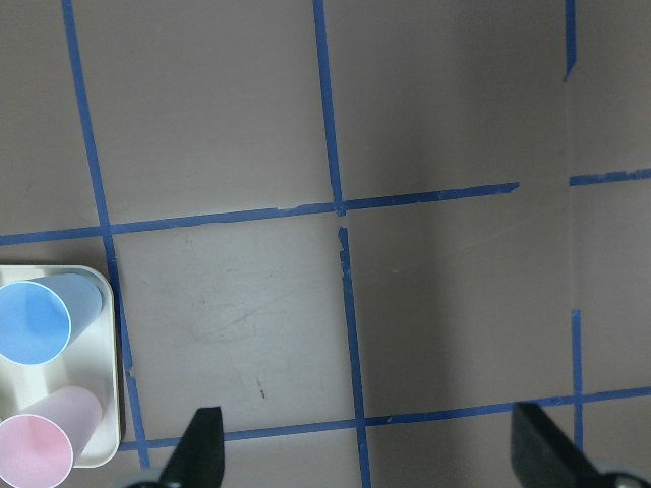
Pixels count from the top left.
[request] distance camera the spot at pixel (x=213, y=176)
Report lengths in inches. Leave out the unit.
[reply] 18.7
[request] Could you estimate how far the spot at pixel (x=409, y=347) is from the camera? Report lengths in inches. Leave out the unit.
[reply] 19.9
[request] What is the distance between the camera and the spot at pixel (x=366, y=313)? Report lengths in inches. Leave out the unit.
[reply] 19.6
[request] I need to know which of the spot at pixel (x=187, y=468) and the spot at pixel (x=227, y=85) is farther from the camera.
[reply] spot at pixel (x=227, y=85)
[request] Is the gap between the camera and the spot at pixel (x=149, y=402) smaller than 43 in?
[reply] Yes.
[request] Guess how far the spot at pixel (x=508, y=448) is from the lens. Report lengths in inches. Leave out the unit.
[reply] 20.6
